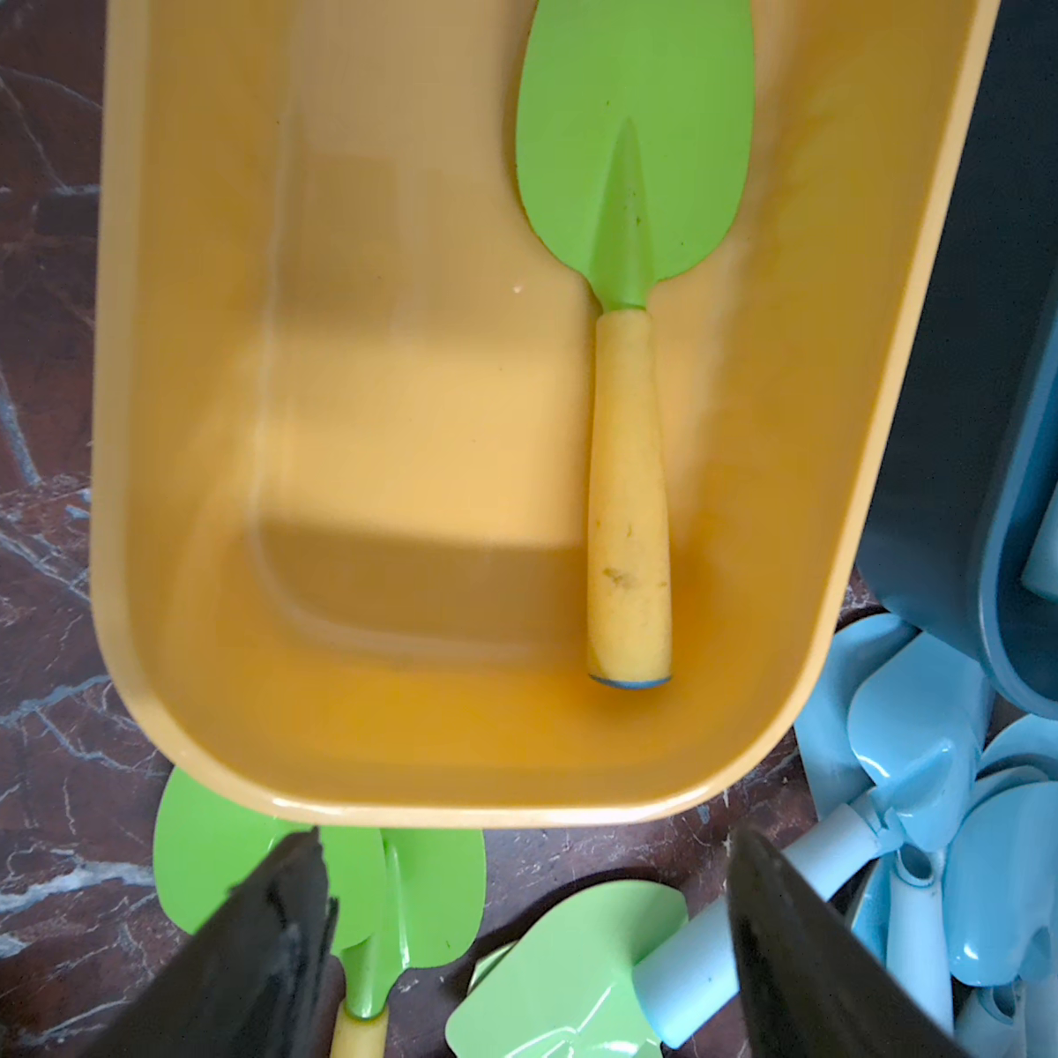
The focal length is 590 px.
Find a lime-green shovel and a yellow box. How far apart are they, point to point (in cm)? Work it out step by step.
Lime-green shovel: pixel (635, 115), depth ≈ 16.6 cm
Yellow box: pixel (346, 324), depth ≈ 16.7 cm
Difference in the image plane ≈ 9.8 cm
Depth difference = 16.7 - 16.6 = 0.1 cm
Distance = sqrt(difference in the image plane^2 + depth difference^2) = sqrt(9.8^2 + 0.1^2) = 9.8 cm
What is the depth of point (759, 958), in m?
0.081
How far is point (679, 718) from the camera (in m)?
0.167
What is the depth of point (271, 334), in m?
0.162
